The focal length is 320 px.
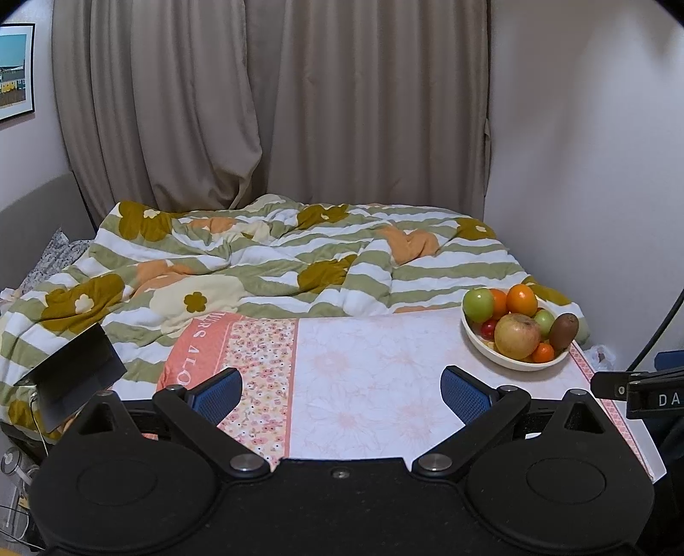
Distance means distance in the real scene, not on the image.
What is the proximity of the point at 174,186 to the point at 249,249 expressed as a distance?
25.64 inches

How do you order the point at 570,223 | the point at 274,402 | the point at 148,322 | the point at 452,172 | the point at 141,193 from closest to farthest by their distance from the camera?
the point at 274,402, the point at 148,322, the point at 570,223, the point at 141,193, the point at 452,172

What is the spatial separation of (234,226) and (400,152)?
0.87 metres

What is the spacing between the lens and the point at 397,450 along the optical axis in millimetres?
333

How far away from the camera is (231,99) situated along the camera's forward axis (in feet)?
3.64

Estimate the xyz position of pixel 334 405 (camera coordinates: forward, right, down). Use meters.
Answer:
(0.388, -0.009, 0.134)

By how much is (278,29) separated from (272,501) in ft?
5.17

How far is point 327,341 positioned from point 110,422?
41.0cm

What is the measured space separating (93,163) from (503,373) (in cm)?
186.5

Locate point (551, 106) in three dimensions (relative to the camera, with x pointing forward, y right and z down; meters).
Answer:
(0.816, 0.762, -0.697)

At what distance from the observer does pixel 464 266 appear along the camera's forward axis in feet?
3.28

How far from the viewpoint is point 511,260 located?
101.0cm

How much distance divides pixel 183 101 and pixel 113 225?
626 millimetres

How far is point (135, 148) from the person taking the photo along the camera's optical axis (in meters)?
1.18

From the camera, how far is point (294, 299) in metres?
0.88

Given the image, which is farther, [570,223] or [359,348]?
[570,223]

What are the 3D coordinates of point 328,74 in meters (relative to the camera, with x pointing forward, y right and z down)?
(1.173, -0.058, -1.001)

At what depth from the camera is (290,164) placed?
142.1 cm

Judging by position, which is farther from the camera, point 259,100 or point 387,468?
point 259,100

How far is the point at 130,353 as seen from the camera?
2.300 feet

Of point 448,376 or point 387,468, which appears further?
point 448,376

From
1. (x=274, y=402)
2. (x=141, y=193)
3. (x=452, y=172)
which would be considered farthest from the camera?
(x=452, y=172)

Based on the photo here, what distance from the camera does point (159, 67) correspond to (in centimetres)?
95.7
